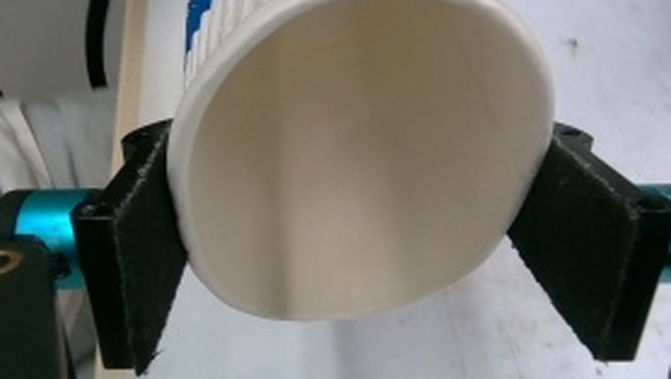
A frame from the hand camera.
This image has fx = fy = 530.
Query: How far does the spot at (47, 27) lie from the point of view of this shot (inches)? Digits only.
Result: 46.4
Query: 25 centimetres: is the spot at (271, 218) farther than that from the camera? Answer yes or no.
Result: no
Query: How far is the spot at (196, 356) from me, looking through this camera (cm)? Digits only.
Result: 22.0
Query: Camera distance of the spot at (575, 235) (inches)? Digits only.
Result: 3.5
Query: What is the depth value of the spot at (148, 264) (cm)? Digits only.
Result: 8.0
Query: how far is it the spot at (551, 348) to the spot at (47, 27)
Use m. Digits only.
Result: 1.297
